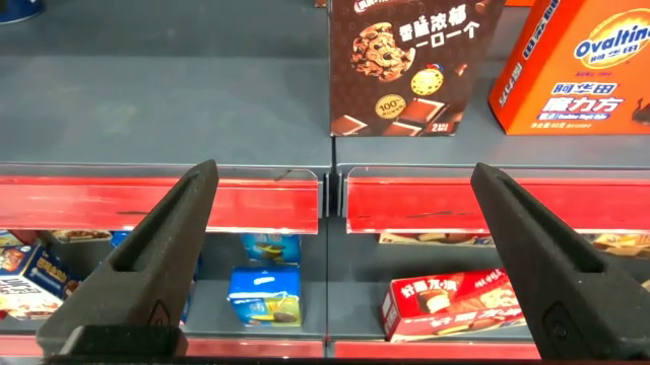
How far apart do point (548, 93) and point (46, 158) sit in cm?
33.8

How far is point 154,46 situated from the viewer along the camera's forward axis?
1.019 feet

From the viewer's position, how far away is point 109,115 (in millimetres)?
254

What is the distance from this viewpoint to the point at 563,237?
0.286ft

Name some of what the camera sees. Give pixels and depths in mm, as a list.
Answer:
- red strip [427,203]: 221 mm
- brown cookie box [400,61]: 191 mm

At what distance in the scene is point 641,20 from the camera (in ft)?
0.574

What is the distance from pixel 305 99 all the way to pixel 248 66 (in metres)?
0.069

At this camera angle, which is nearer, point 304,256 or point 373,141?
point 373,141

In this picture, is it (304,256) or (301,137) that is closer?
(301,137)

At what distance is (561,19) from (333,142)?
0.150 metres

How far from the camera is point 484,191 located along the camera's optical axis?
115 millimetres

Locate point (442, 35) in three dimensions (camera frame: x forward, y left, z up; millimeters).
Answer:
(179, -65, 79)

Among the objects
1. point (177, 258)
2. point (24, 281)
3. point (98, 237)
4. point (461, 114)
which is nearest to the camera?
point (177, 258)

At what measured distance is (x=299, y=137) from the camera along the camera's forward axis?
0.236 metres

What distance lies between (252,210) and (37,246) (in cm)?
40.5

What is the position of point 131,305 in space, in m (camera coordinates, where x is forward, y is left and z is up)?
(0.068, 0.039, -0.026)

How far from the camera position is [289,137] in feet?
0.775

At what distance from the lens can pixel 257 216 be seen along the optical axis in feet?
0.737
